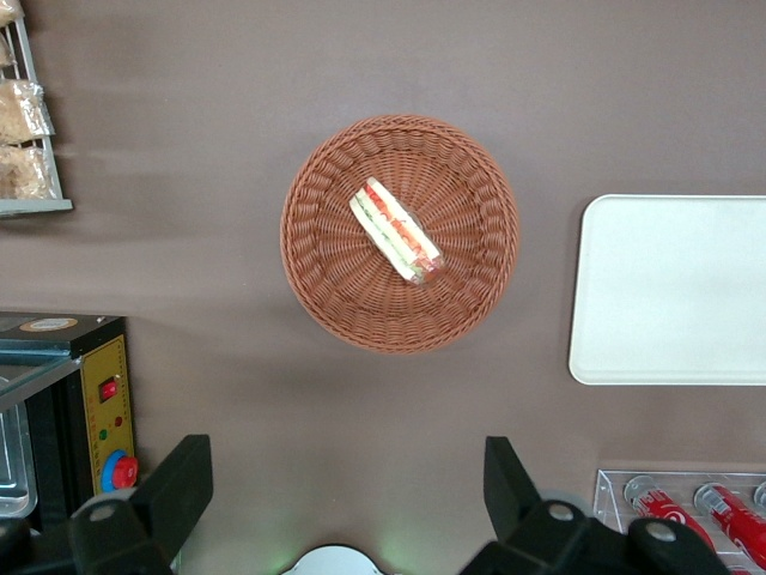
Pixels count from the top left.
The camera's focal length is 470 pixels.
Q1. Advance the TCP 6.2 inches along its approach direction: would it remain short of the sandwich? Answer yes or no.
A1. yes

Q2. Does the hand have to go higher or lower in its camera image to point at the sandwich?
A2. That's a move up.

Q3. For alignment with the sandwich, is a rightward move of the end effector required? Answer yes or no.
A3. yes

